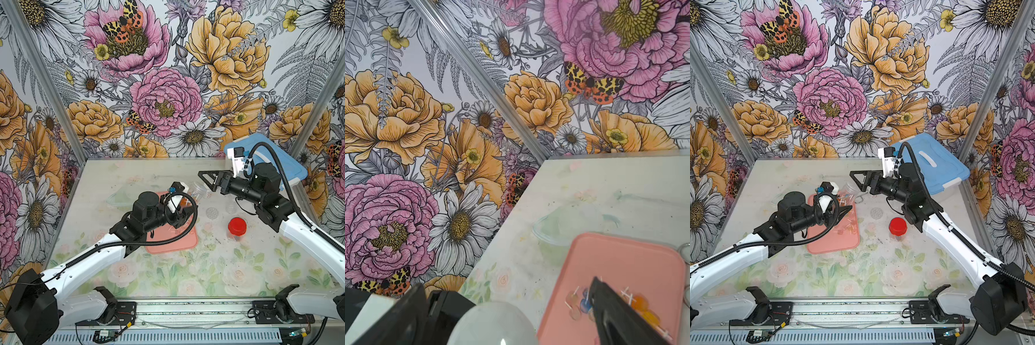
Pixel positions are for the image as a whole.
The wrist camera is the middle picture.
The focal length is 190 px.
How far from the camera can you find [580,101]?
58.8 cm

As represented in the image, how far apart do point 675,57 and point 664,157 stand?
0.707 ft

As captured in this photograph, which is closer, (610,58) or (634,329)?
(634,329)

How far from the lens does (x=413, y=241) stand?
631 mm

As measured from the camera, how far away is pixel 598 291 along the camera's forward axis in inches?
3.39

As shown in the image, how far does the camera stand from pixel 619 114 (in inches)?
21.36

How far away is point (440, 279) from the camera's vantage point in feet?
2.223

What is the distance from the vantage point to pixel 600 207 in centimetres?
52.5

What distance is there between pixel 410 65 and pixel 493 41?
0.898 ft

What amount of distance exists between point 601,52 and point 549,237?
18.07 inches

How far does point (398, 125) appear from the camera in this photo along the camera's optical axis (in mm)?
602

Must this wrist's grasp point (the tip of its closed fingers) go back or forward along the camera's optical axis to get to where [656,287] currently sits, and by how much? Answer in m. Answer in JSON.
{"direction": "forward", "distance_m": 0.244}

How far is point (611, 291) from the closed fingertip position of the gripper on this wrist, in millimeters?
45

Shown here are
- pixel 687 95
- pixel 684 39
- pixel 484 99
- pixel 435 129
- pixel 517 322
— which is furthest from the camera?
pixel 484 99

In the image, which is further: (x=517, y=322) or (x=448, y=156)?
(x=448, y=156)

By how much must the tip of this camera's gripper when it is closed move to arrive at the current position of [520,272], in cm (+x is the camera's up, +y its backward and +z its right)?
(-21.9, -46.1, 0.9)

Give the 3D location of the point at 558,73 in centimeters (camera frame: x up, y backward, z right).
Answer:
(26.0, -56.4, 11.3)

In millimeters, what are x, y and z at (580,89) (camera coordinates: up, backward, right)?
(215, -558, 176)

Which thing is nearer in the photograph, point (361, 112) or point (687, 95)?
point (687, 95)

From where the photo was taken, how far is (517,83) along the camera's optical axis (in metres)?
0.690

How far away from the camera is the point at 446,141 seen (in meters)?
0.683

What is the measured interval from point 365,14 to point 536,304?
2.850 ft

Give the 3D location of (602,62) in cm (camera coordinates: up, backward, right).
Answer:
(23.9, -47.0, 19.9)

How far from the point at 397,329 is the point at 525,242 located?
0.582m

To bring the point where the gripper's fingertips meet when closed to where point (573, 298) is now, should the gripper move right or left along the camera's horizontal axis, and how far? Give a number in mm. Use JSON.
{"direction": "right", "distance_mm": 123}

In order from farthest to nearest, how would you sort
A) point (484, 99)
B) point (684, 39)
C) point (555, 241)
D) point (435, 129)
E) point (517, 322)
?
point (484, 99) > point (435, 129) > point (555, 241) > point (684, 39) > point (517, 322)

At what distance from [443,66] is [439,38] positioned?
8.3 cm
